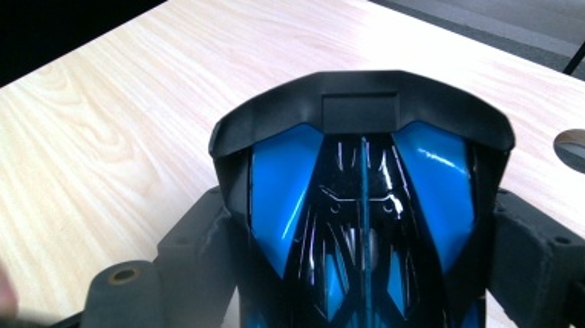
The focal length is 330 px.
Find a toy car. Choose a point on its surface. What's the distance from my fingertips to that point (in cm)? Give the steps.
Where the fingertips would meet: pixel (350, 202), depth: about 11.2 cm
Toy car: pixel (360, 115), depth: about 7.0 cm
Forward = object depth - fingertip depth = 7.0 - 11.2 = -4.2 cm
Right of the fingertips: about -0.1 cm
Down from the fingertips: about -2.1 cm
Total distance = sqrt(forward^2 + right^2 + down^2) = sqrt((-4.2)^2 + (-0.1)^2 + (-2.1)^2) = 4.7 cm
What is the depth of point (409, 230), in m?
0.07
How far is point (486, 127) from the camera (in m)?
0.07
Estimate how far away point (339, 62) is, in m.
0.37
